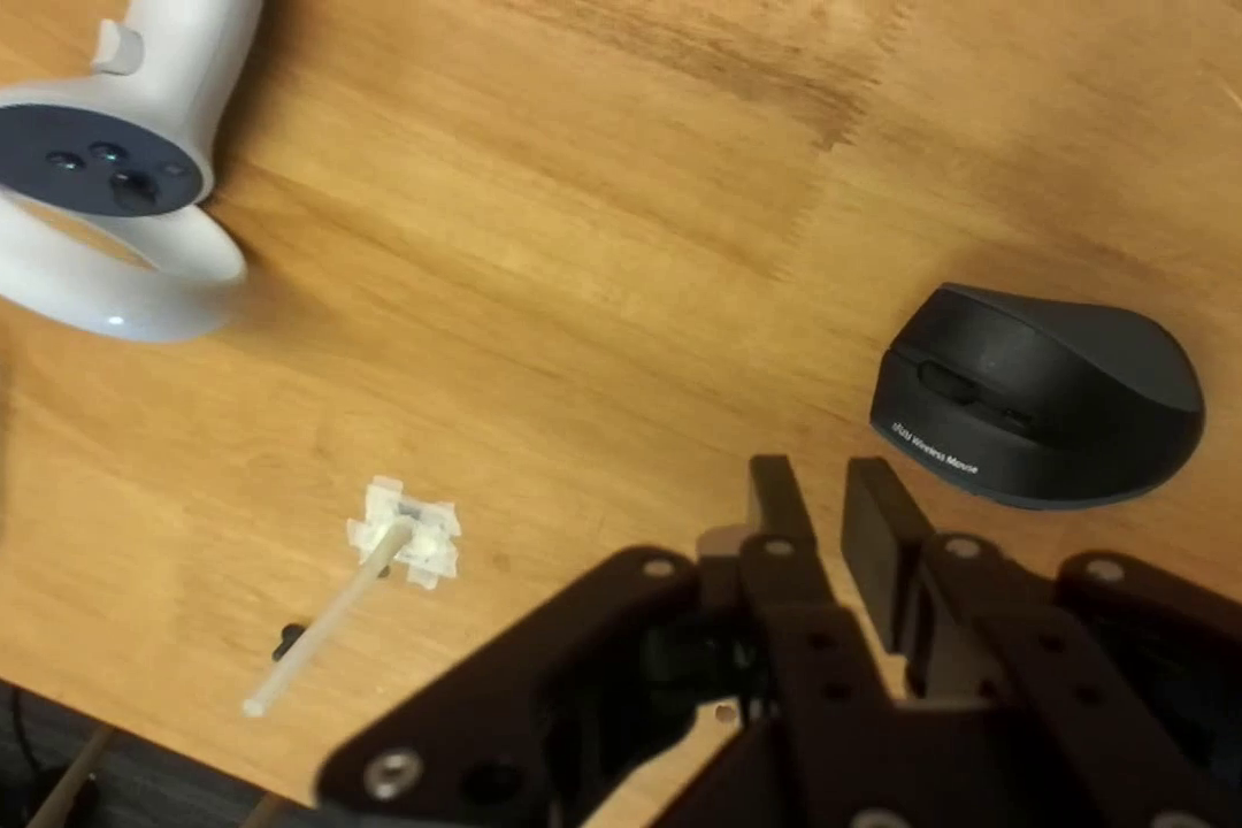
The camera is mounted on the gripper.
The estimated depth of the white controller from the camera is 27 centimeters.
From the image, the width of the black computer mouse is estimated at 7 centimeters.
